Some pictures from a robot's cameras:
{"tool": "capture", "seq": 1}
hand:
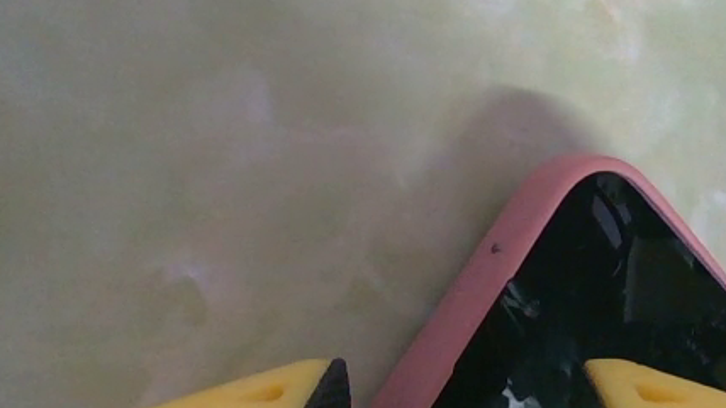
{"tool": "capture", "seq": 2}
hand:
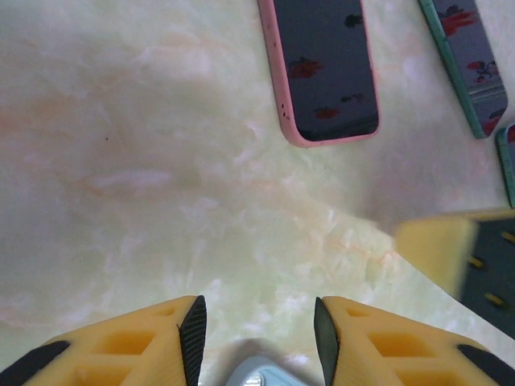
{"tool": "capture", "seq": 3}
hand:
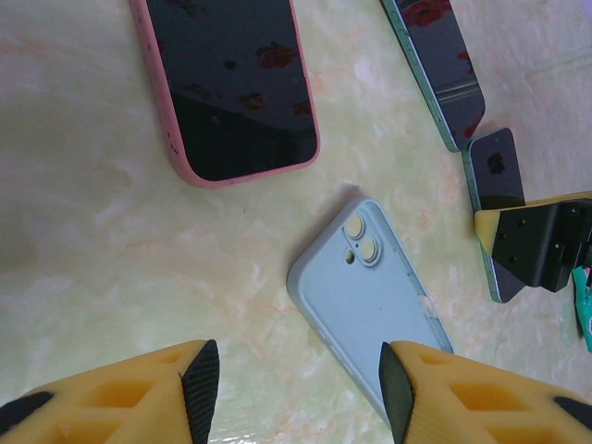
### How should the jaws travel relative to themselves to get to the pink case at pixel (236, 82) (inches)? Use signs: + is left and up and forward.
(1.1, 1.9, 3.6)

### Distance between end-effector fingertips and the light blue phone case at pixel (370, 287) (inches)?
4.9

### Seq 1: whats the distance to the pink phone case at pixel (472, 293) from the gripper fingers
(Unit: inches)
0.4

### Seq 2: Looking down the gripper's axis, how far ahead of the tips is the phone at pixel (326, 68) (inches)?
4.8

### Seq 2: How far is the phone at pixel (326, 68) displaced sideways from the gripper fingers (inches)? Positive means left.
-1.4

